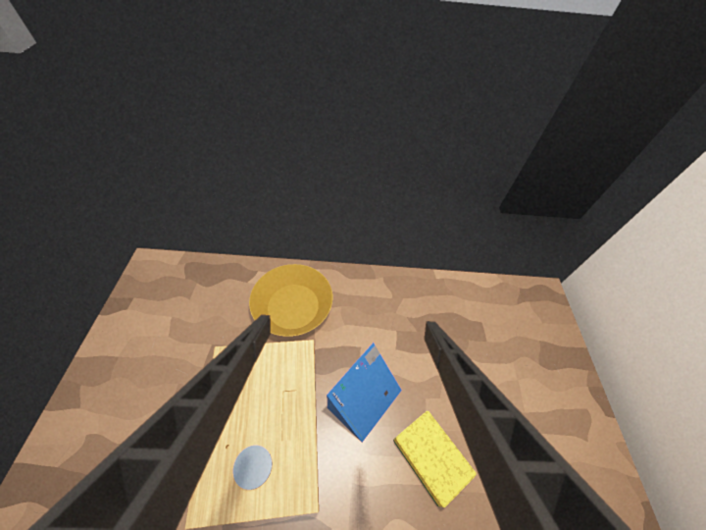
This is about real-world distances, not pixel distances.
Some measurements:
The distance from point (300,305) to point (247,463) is 8.9 in.
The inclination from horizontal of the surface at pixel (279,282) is 49°.
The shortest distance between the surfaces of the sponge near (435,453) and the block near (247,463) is 3.8 in.
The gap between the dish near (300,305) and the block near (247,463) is 0.4 in.
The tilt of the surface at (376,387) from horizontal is 49°.
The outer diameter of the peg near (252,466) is 1.6 in.
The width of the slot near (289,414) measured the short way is 0.7 in.
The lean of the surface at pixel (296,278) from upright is 40°.
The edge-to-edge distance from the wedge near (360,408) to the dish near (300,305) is 3.3 in.
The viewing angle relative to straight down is 36°.
